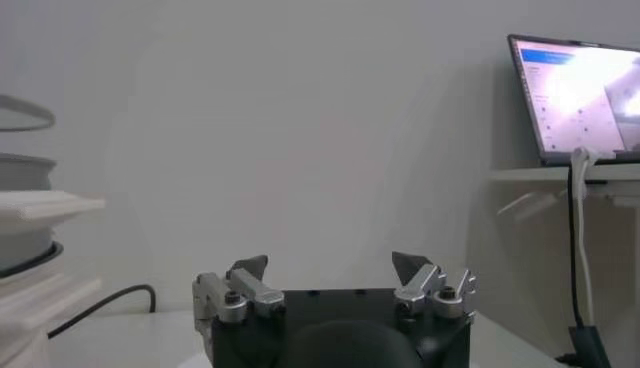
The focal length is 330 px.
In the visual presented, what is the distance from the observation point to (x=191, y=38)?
51.3 cm

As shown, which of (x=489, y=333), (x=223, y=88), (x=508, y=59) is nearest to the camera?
(x=489, y=333)

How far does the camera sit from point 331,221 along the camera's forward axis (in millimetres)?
572

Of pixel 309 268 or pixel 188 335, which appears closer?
pixel 188 335

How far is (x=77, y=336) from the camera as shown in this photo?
0.43 metres

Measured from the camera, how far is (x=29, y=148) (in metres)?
0.47

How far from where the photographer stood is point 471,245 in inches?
24.93

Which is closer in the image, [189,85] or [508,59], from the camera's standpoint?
[189,85]

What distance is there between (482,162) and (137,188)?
60.5cm

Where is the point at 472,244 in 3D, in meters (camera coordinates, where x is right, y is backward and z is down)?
(0.285, -0.634, 0.109)

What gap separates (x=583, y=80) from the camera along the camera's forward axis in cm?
61.5

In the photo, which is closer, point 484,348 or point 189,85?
point 484,348

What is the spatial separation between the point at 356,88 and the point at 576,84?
0.41m

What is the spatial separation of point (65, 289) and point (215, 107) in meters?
0.36

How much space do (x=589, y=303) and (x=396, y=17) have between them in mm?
515

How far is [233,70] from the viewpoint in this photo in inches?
20.80

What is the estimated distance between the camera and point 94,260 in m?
0.50

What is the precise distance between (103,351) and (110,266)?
14.8 centimetres

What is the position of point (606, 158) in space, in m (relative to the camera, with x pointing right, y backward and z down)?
(0.359, -0.417, -0.037)

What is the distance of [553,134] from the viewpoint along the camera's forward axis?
559 millimetres

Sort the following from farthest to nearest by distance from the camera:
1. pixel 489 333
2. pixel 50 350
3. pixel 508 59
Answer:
pixel 508 59, pixel 489 333, pixel 50 350

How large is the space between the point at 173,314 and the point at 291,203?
249 mm

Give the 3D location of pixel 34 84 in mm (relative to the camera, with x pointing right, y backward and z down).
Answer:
(-413, -470, -147)
